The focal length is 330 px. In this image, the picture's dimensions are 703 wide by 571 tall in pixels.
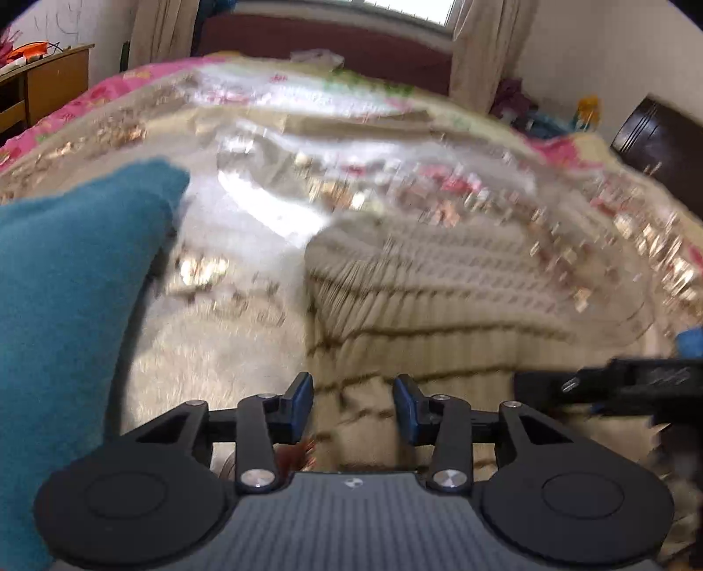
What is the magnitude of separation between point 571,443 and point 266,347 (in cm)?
16.5

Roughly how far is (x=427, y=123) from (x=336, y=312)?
709 millimetres

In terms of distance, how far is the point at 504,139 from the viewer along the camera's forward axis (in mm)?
848

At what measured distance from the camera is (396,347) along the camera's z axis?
179mm

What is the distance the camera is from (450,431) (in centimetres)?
7.9

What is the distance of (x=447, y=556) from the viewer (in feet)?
0.127

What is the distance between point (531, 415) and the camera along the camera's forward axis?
3.30 inches

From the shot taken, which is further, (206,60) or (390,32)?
(390,32)

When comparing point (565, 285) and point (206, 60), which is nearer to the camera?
point (565, 285)

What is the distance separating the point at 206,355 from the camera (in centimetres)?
17.2

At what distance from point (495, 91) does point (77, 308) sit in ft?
7.148

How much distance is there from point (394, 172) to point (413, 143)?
18.8 cm

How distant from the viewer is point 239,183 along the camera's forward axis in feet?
0.954

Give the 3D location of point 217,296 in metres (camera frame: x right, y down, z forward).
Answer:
(-0.086, -0.006, 0.199)

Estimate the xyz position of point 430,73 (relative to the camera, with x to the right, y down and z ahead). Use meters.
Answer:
(0.482, -1.426, 1.587)

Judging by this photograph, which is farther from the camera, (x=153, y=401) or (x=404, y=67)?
(x=404, y=67)

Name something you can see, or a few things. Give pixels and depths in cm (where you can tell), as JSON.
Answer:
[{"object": "teal garment", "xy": [66, 308]}, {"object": "dark headboard", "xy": [325, 44], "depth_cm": 148.8}, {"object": "dark cabinet", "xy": [659, 145]}, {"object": "beige garment", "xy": [440, 299]}]

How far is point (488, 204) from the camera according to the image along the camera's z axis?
0.420 metres
